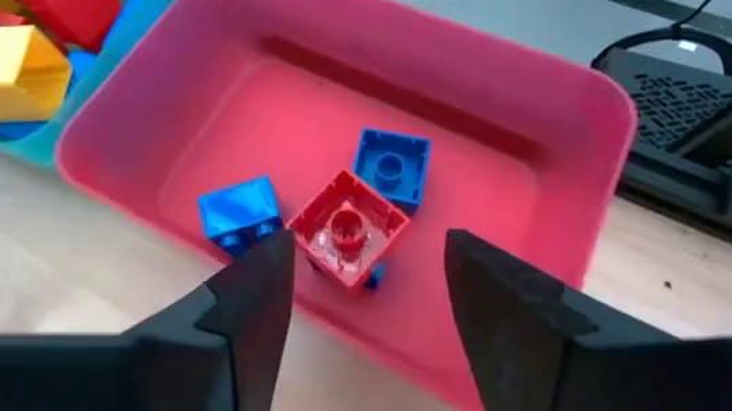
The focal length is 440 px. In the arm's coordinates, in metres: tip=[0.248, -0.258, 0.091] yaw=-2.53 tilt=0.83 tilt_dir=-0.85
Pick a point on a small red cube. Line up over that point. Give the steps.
Small red cube: pixel (348, 227)
Where the gripper would land: (376, 306)
Error right in the image ≈ -0.008 m
Error up in the image ≈ 0.020 m
Image right, in the arm's axes = (cos(yaw), sin(yaw)) = (cos(-2.53), sin(-2.53)) = (-0.819, -0.574)
Image up, in the arm's axes = (-sin(yaw), cos(yaw)) = (0.574, -0.819)
Move = error right × image right + error up × image up = -0.008 × (-0.819, -0.574) + 0.020 × (0.574, -0.819) = (0.018, -0.012) m
Target = tip + move = (0.248, -0.258) + (0.018, -0.012) = (0.266, -0.270) m
Distance to move = √(0.018² + (-0.012)²) = 0.022 m
Lined up before the move (within 0.02 m)? 0.022 ≥ 0.02, so no
